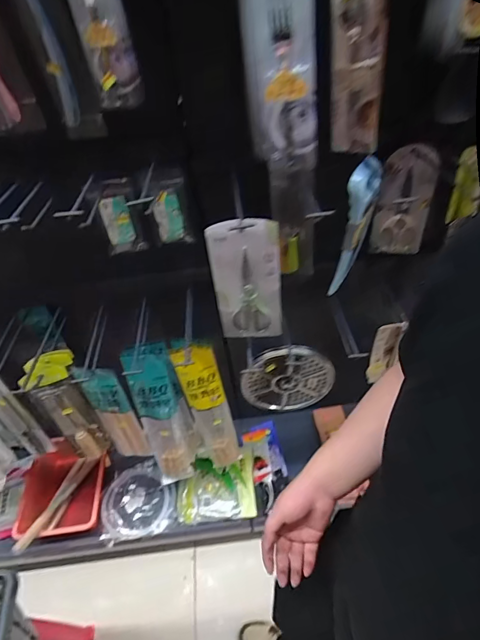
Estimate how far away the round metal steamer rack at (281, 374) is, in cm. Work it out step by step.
Edges: (239, 378), (335, 378)
Real span across the line of sight ≈ 23.2 cm
Span in the image = 335 − 239 = 96 px
Focal length ≈ 400 px
Depth = focal length × real span ÷ span in the image = 400 × 23.2 ÷ 96 = 96.7 cm
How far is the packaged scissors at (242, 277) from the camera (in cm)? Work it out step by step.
Edges: (238, 219), (246, 338)
Real span across the line of sight ≈ 22.3 cm
Span in the image = √((246 − 238)² + (338 − 219)²) = 119 px
Depth = focal length × real span ÷ span in the image = 400 × 22.3 ÷ 119 = 75.0 cm
